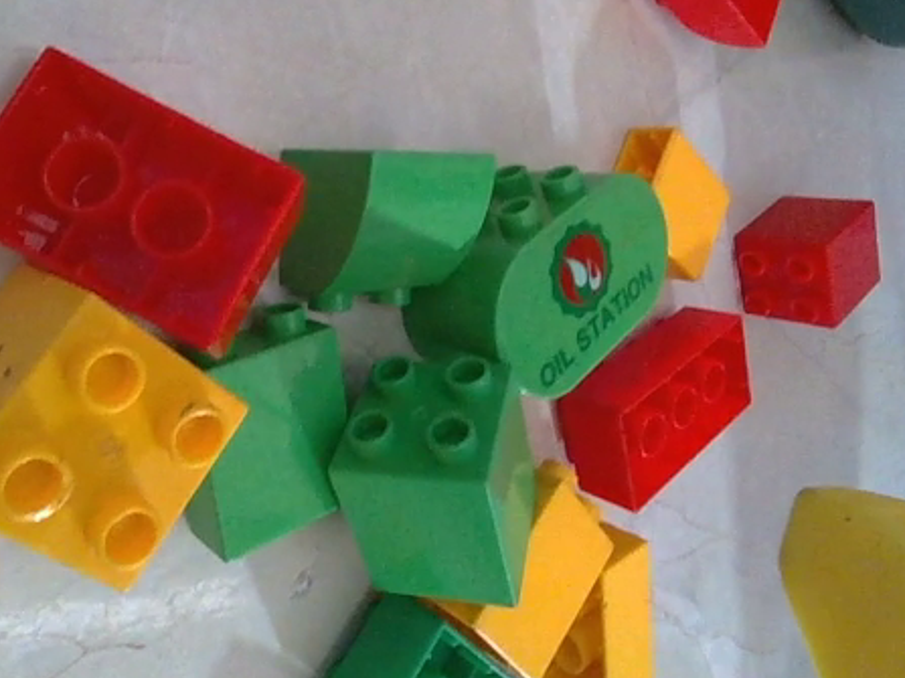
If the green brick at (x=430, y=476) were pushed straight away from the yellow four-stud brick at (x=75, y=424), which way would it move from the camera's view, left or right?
Right

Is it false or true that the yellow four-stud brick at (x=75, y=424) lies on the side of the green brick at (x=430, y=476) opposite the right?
True

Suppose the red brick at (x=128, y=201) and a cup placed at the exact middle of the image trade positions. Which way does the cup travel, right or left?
Left

